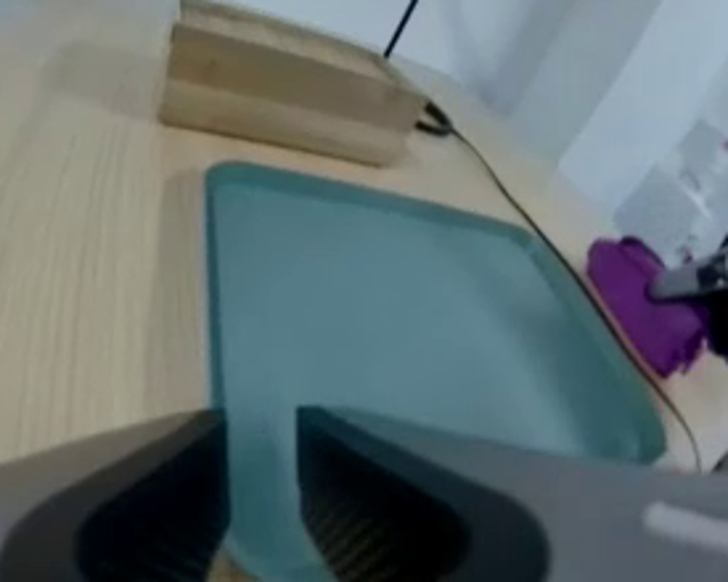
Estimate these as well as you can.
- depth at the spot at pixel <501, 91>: 114.1 cm
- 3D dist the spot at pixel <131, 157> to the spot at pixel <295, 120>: 14.0 cm
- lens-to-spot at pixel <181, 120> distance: 26.3 cm
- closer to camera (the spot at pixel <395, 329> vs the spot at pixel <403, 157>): the spot at pixel <395, 329>
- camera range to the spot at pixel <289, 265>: 23.6 cm
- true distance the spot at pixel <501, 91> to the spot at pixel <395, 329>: 114.9 cm
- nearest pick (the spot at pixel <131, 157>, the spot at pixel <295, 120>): the spot at pixel <131, 157>
